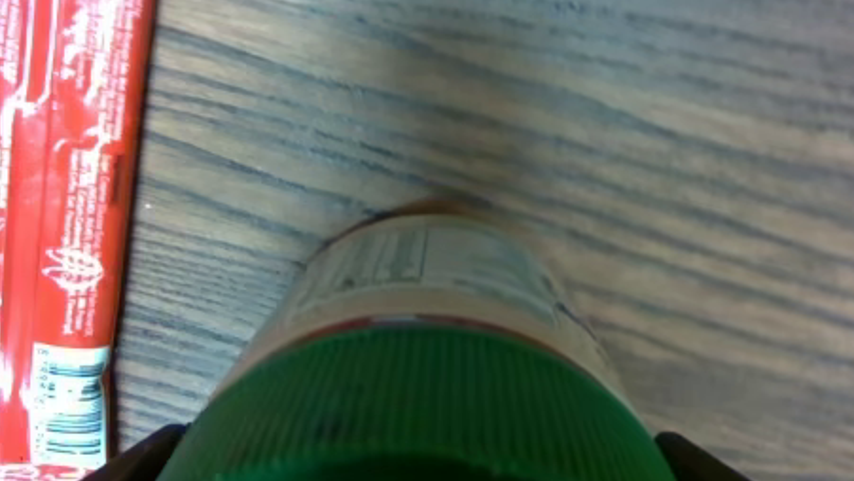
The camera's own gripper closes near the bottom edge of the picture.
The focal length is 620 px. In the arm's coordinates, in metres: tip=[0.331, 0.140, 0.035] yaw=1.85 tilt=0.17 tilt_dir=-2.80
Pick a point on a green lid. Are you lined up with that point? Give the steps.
Green lid: at (413, 453)
Spot straight below the gripper: (425, 343)
Gap right in the image: about 0.000 m
Gap up in the image: about 0.025 m (measured parallel to the ground, though from here the point appears below the landing spot)
Image right, in the arm's axes = (cos(yaw), sin(yaw)) = (cos(1.85), sin(1.85)) = (-0.276, 0.961)
Image up, in the arm's axes = (-sin(yaw), cos(yaw)) = (-0.961, -0.276)
Move = gap right * image right + gap up * image up = 0.000 * (-0.276, 0.961) + 0.025 * (-0.961, -0.276) = (-0.024, -0.007) m
New position = tip + move = (0.331, 0.140) + (-0.024, -0.007) = (0.307, 0.133) m
Distance to move = sqrt((-0.024)^2 + (-0.007)^2) = 0.025 m
Lined up (within 0.02 m)? 0.025 >= 0.02, so no
